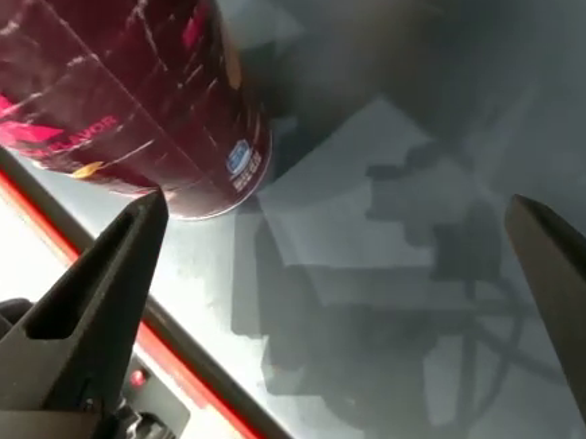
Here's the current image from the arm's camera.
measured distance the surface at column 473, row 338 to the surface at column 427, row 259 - 4.0cm.
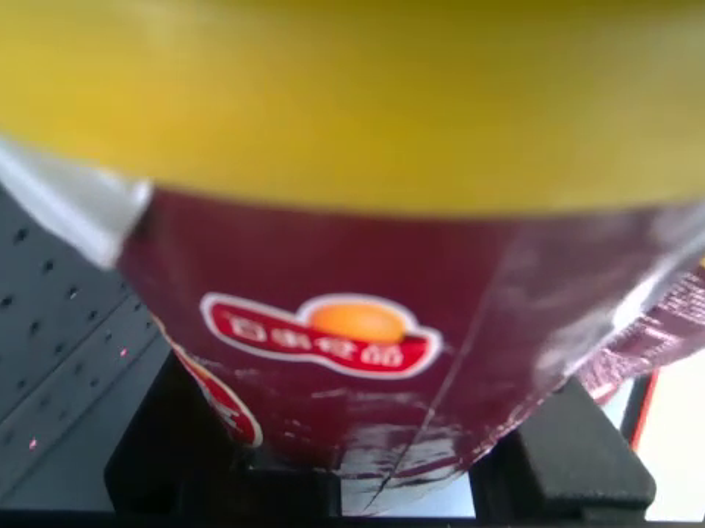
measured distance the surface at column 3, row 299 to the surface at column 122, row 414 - 11.6cm.
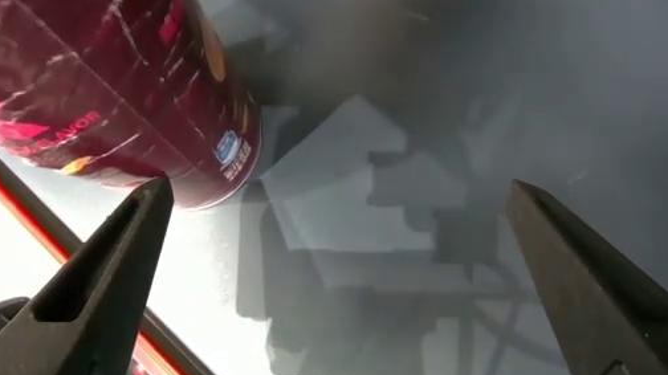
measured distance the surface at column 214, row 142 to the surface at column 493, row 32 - 16.7cm.
